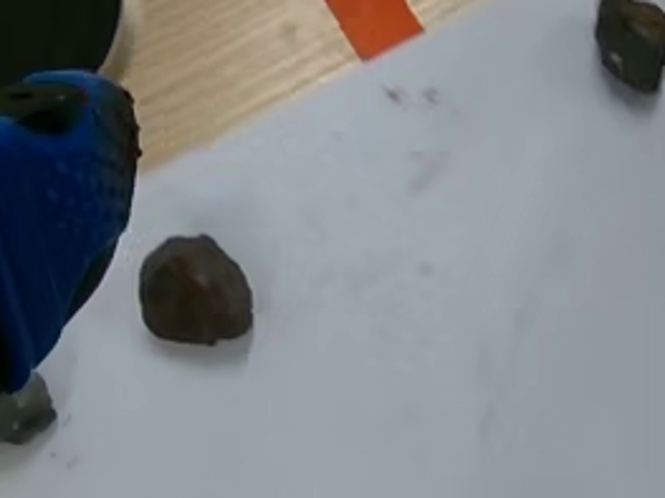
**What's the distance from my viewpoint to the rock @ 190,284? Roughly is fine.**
approx. 0.23 metres

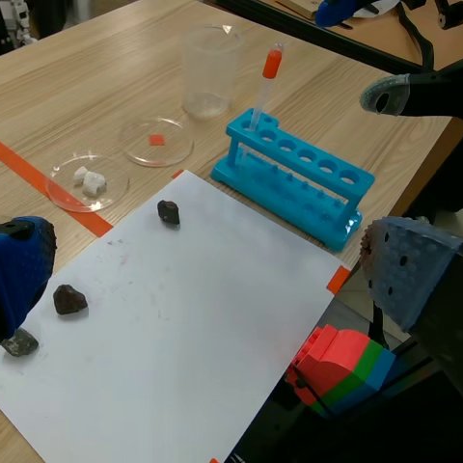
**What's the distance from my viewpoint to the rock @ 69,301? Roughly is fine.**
approx. 0.32 metres

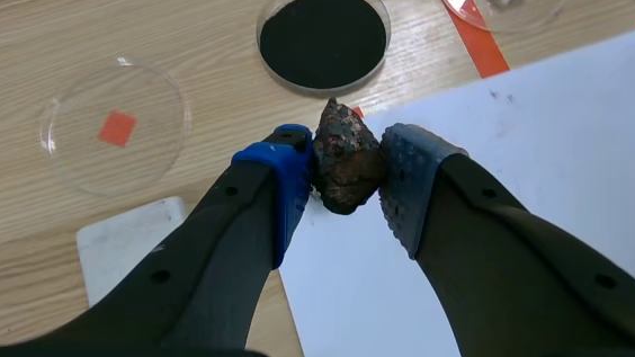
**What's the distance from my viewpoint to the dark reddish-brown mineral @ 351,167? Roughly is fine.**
approx. 0.14 metres

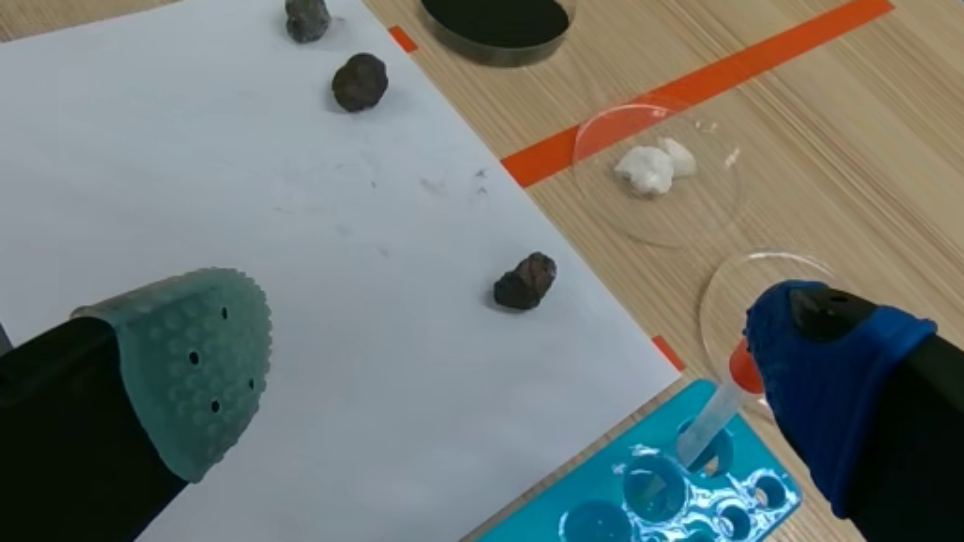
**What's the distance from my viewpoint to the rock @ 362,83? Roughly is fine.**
approx. 0.35 metres

